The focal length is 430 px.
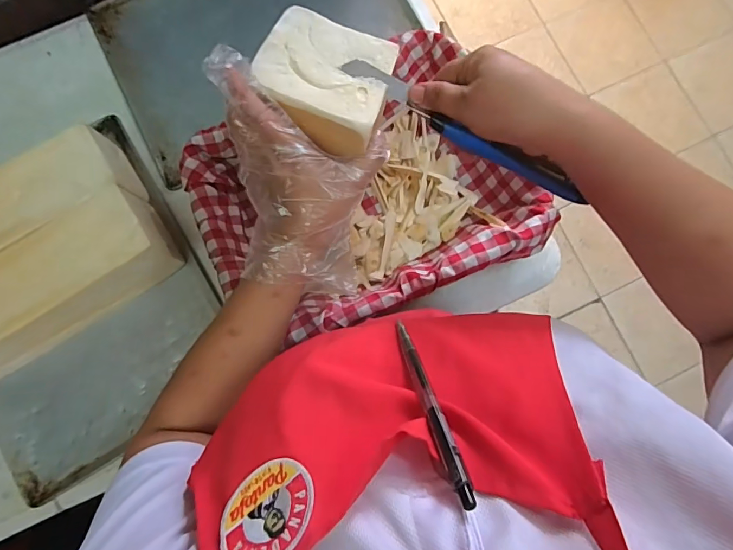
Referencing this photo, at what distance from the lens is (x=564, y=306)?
1379mm

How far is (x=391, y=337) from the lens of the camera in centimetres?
30.4

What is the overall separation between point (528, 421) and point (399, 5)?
25.50 inches

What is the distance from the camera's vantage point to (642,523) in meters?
0.184

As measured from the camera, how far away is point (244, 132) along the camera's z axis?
0.350 meters

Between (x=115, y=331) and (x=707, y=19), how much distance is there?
2.023 metres

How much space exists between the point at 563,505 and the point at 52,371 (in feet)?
2.094

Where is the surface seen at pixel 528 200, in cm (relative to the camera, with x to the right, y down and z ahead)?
(20.1, -9.2, 53.4)

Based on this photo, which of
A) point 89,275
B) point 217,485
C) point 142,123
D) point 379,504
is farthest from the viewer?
point 142,123

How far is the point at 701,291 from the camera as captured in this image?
294 mm

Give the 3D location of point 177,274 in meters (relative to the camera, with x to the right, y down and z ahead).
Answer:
(-0.266, -0.001, 0.604)

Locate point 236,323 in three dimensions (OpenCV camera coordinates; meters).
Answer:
(-0.110, 0.041, 0.363)

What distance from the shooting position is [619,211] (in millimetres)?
311

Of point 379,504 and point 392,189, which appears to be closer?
point 379,504

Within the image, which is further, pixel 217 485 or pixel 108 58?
pixel 108 58

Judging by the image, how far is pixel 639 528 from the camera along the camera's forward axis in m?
0.184

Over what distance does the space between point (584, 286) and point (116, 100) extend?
4.268 ft

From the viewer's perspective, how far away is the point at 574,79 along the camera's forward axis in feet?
4.623

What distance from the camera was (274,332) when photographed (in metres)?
0.372

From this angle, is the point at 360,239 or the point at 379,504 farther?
the point at 360,239

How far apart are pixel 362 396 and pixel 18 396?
561mm

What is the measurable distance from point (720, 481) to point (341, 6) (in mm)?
728

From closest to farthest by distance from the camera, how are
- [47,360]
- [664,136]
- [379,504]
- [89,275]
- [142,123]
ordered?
[379,504] → [89,275] → [47,360] → [142,123] → [664,136]
